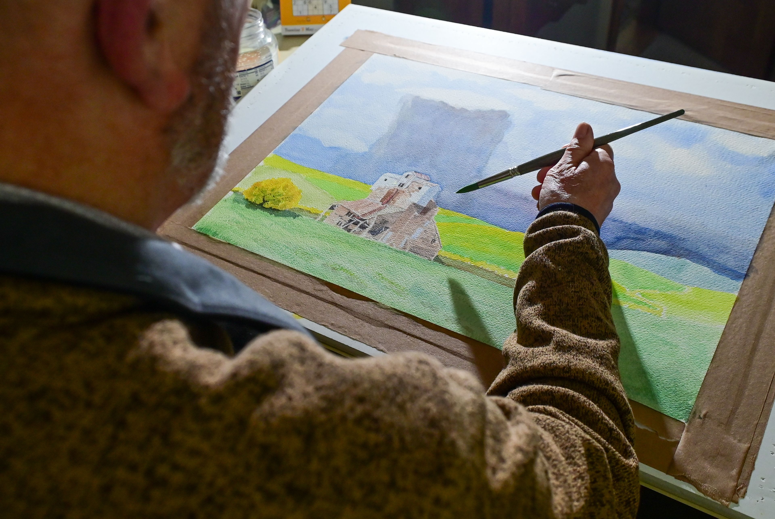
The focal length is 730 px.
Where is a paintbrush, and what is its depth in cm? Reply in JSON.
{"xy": [561, 152], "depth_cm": 80.1}
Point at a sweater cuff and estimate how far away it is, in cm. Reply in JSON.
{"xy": [570, 209], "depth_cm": 71.7}
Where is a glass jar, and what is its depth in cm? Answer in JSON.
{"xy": [254, 54], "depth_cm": 104.1}
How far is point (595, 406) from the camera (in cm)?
56.5
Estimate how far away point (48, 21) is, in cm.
45.5
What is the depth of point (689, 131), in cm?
86.3
